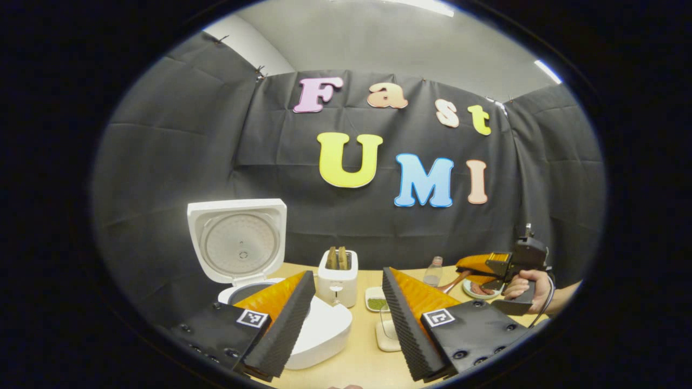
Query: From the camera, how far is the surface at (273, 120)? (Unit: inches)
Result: 36.9
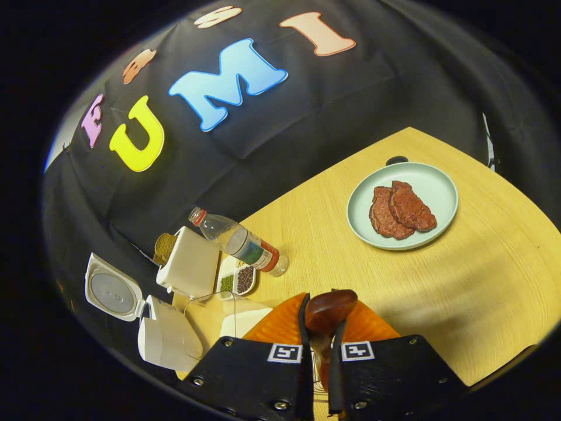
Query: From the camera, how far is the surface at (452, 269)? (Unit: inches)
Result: 6.3
